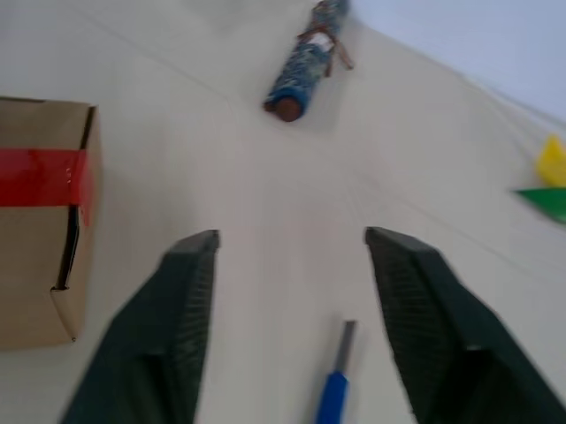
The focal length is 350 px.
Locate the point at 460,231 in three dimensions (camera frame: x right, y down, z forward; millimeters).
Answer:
(175, 20, 338)

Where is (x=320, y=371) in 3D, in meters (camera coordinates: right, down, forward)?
(0.027, 0.102, 0.223)

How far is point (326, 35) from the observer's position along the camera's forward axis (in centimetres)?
48.0

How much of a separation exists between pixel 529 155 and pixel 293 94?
0.329 metres

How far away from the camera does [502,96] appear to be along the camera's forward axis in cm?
55.9

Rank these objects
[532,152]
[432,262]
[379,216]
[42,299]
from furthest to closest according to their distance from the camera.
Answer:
[532,152] > [379,216] > [42,299] > [432,262]

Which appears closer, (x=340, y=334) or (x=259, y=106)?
(x=340, y=334)

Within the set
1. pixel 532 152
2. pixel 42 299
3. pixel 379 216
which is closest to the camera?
pixel 42 299

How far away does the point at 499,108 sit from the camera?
20.95 inches

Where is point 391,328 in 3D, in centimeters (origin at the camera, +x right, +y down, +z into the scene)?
(2.7, 2.8, 8.5)

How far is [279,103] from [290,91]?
18mm

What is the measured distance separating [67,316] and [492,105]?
597 mm

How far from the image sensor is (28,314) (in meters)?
0.167

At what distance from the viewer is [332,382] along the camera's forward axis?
8.62 inches

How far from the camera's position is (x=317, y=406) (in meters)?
0.211

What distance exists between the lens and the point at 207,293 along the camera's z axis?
79mm

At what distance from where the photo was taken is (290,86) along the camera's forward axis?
15.27 inches

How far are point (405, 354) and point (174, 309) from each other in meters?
0.050

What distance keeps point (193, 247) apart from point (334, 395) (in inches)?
6.91

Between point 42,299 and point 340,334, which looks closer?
point 42,299

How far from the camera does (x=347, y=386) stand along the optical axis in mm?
217

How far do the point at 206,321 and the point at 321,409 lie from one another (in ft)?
0.545
